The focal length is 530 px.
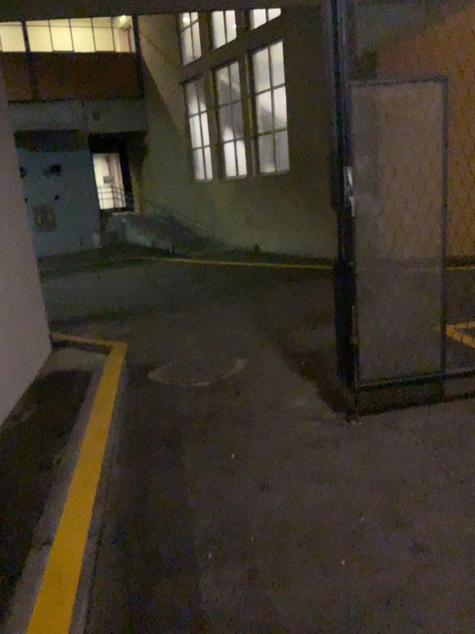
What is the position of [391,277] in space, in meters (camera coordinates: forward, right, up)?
(3.27, 0.95, 0.20)

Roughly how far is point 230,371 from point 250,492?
180 cm

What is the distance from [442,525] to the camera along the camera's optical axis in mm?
2287

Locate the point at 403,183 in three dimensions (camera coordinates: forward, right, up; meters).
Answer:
(3.12, 0.98, 0.74)

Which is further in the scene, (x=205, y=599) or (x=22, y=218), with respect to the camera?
(x=22, y=218)

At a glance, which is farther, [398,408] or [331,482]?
[398,408]

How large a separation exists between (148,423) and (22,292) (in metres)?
1.73

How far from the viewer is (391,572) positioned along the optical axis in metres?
2.04

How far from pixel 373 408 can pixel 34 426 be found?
7.35ft

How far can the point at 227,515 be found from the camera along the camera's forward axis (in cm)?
250

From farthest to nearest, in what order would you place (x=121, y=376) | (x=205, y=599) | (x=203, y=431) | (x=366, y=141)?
(x=121, y=376) → (x=203, y=431) → (x=366, y=141) → (x=205, y=599)

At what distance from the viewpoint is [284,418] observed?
3.50m

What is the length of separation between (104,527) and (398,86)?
2.78m

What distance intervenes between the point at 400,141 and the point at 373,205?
0.39 meters

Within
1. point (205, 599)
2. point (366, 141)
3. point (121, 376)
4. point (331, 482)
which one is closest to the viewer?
point (205, 599)

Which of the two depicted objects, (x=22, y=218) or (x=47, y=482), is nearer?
(x=47, y=482)

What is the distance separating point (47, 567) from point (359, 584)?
1.24 m

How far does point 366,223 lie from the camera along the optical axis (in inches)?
125

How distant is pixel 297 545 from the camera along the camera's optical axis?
2230 millimetres

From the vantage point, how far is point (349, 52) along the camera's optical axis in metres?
2.97

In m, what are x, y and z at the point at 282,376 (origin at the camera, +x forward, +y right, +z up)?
(4.20, 0.36, -0.52)

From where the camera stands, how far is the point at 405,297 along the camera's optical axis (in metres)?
3.32

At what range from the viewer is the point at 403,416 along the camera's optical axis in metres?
3.36
